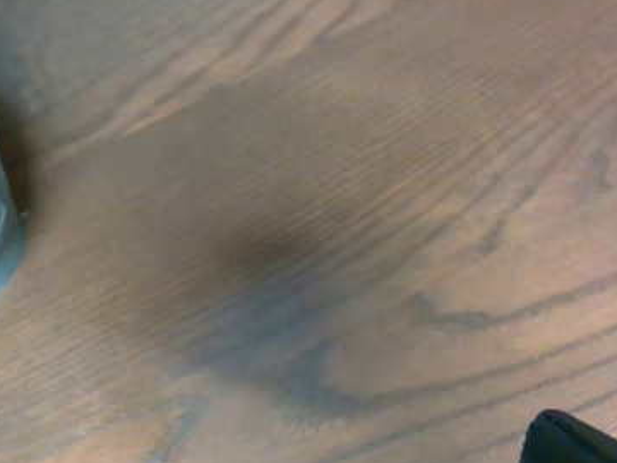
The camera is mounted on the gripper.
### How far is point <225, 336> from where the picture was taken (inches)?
11.6 in

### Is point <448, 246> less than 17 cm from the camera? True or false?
False

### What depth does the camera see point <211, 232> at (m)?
0.323 m

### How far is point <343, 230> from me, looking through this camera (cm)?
32.2 cm

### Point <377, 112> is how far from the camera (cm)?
35.8 cm

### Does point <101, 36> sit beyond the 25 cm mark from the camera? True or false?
True

